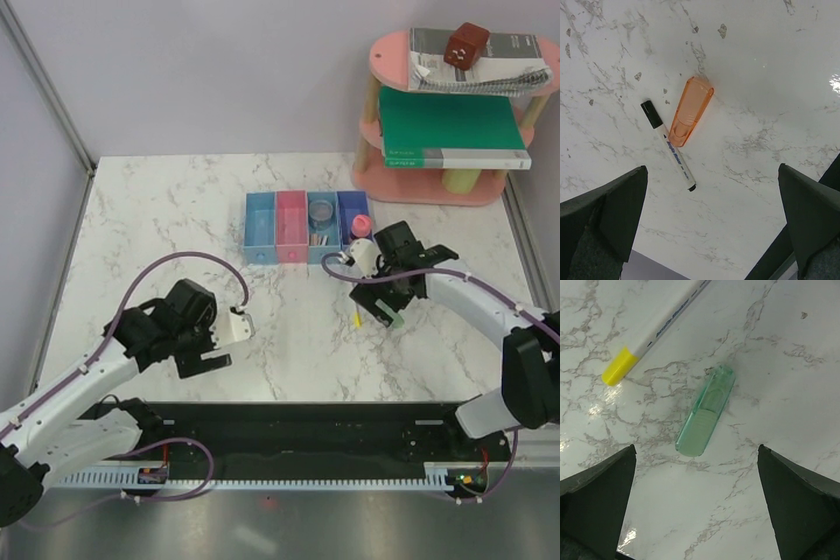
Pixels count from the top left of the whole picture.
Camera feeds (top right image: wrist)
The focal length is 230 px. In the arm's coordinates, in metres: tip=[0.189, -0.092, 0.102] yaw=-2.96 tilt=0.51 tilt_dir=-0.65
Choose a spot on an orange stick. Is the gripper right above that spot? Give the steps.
Orange stick: at (689, 111)
Going straight down, the gripper lands at: (746, 116)
Error right in the picture ≈ -0.053 m
Error up in the picture ≈ 0.004 m
Picture right, in the arm's axes = (cos(yaw), sin(yaw)) = (cos(-2.96), sin(-2.96)) = (-0.984, -0.181)
Picture up, in the arm's axes = (-sin(yaw), cos(yaw)) = (0.181, -0.984)
Move = error right × picture right + error up × picture up = -0.053 × (-0.984, -0.181) + 0.004 × (0.181, -0.984) = (0.053, 0.006) m
New position = tip + move = (0.189, -0.092) + (0.053, 0.006) = (0.242, -0.086) m
Length of the move = √(0.053² + 0.006²) = 0.053 m
Lined up (within 0.02 m)? 0.053 ≥ 0.02, so no
